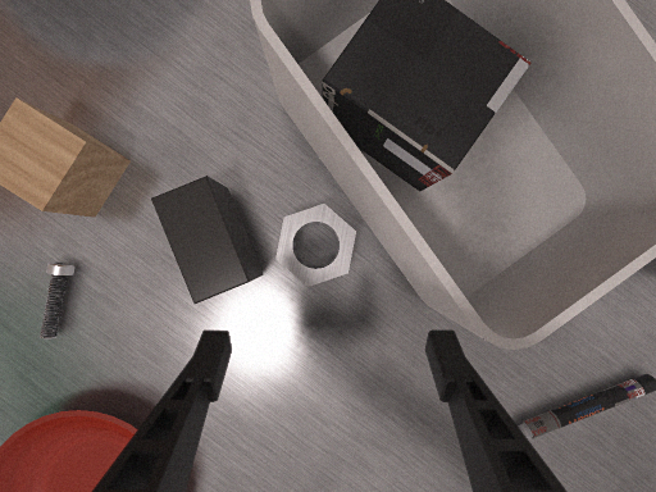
Query: What's the z-distance of the bolt at 55,297 from the camera?
Result: About 0.19 m.
Query: From the camera, how far is the block at 206,237?
Result: About 0.17 m.
Query: How far into the scene is the bin at 525,176, counting from the camera?
Result: About 0.20 m.
Query: Who's closer to the camera, the box at 420,86 or the pen at 588,406?
Result: The box.
Query: Can you tell how far the nut at 290,256 is from the camera?
Result: About 0.18 m.
